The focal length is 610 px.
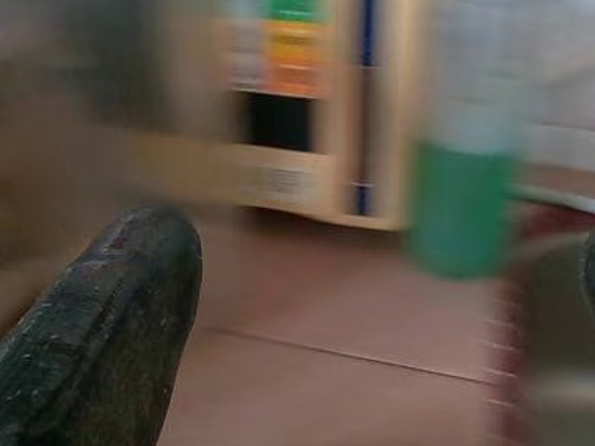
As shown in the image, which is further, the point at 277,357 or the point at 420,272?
the point at 420,272

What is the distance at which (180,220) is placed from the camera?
95mm

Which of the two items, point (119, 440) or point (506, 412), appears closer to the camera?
point (119, 440)

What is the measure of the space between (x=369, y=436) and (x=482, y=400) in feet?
0.187

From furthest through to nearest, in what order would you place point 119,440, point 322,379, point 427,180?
point 427,180, point 322,379, point 119,440

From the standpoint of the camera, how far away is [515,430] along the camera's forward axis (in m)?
0.252

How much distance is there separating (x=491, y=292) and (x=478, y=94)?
0.387 feet

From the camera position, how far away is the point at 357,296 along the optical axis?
0.334m

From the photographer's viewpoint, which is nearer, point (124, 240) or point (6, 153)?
point (124, 240)

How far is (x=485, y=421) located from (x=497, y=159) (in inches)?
5.22

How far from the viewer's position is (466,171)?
0.310m

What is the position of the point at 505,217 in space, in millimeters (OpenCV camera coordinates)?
(119, -3, 332)

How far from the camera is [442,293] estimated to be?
0.335 m

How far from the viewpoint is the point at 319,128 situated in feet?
1.088

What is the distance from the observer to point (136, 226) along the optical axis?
8.9cm

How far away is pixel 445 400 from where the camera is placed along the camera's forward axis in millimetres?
267

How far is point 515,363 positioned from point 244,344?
136 millimetres

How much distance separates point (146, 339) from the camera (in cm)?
7.9

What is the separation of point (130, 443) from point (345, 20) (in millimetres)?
263

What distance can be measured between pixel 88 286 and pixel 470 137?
258 mm

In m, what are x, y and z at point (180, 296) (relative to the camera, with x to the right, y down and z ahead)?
(-0.017, 0.011, 0.090)

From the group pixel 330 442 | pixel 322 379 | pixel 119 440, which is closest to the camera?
pixel 119 440

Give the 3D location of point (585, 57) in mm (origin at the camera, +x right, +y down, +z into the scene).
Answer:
(221, -127, 432)
